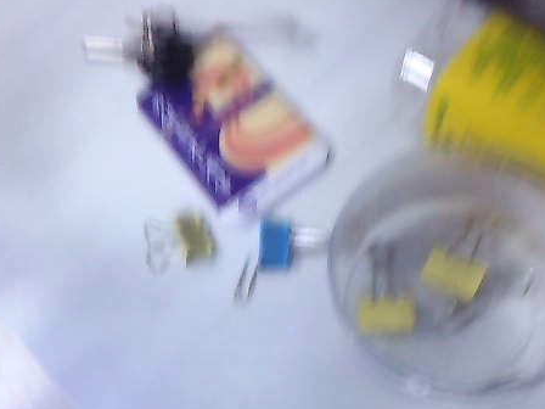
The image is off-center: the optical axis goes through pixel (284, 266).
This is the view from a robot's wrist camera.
Give me the signed offset of the yellow clip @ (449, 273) from the camera along each of the axes x forward, y left, z up, in mm. (251, -75, -3)
